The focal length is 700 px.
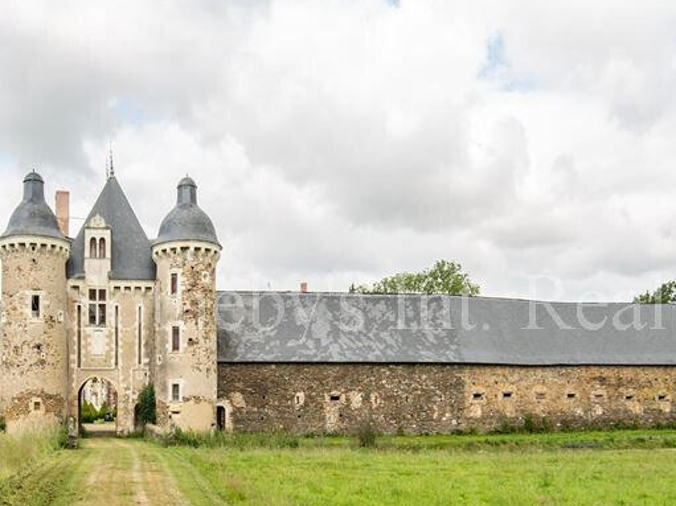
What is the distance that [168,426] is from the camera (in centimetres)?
2661

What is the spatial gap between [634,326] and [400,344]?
44.3 ft

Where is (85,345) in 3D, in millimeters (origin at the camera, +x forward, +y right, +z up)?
(28295, -10480, -3857)

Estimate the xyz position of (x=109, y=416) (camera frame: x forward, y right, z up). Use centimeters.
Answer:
(4245, -1432, -1028)

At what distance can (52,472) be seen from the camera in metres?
15.3

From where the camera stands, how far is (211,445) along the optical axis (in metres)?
23.5

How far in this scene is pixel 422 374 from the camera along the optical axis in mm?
31912

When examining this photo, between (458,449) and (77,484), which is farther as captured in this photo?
(458,449)

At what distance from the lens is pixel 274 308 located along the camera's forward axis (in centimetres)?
3379

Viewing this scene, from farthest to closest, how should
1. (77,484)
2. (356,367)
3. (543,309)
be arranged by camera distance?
(543,309)
(356,367)
(77,484)

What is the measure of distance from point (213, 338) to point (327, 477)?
44.0 feet

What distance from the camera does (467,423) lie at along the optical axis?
105 ft

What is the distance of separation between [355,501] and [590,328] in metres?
28.0

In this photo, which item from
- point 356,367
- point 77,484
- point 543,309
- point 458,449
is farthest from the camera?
point 543,309

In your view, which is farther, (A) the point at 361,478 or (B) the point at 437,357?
(B) the point at 437,357

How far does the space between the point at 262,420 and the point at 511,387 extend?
39.1 ft

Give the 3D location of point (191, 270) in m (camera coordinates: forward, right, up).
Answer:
(27.86, -5.91, -0.73)

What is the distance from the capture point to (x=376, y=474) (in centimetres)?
1633

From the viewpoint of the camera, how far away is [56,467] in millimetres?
16338

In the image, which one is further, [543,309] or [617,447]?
[543,309]

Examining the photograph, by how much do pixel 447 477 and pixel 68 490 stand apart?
27.5 ft

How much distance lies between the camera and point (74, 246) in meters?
29.7

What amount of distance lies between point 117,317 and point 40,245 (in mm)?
4242
